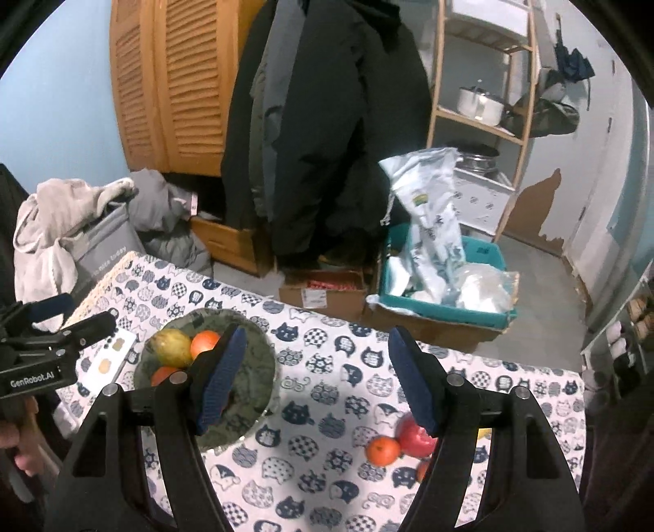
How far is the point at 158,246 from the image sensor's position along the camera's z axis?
82.0 cm

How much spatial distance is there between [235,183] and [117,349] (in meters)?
0.506

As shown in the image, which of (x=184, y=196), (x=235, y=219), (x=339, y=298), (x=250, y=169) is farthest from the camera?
(x=184, y=196)

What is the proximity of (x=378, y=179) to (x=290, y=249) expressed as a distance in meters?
0.281

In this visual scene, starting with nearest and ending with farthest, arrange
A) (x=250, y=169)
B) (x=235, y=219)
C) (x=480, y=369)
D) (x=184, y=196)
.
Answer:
(x=480, y=369), (x=250, y=169), (x=235, y=219), (x=184, y=196)

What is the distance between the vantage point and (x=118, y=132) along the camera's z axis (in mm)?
798

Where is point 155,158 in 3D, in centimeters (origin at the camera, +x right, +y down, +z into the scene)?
(-64.9, -42.8, 80.7)

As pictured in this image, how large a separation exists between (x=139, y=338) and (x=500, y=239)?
6.026 feet

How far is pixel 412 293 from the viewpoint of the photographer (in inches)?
22.76

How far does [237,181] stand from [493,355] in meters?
1.070

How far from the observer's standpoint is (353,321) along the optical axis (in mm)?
834

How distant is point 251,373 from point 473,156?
2.779ft

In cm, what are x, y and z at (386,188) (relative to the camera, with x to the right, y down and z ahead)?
(16.0, -17.5, 54.3)

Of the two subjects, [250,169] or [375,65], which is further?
[250,169]

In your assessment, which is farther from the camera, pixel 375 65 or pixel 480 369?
pixel 375 65

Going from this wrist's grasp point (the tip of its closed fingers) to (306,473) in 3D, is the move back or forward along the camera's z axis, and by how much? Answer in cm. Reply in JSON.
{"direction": "forward", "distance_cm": 11.1}

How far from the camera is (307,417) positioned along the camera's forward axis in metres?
0.301

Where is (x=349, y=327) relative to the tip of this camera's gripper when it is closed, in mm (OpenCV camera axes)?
(55, 68, 279)

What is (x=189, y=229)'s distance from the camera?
0.968 meters

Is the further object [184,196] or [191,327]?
[184,196]

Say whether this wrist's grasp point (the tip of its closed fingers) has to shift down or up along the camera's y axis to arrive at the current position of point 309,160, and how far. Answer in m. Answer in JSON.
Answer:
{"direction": "up", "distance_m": 0.252}

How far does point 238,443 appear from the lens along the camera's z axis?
0.916ft

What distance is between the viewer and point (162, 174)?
879 millimetres

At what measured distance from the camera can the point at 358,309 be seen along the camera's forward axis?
2.617ft

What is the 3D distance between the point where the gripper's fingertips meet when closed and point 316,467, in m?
0.257

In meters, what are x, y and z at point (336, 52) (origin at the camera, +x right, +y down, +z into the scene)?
(0.043, -0.447, 0.391)

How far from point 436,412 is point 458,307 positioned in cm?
52.6
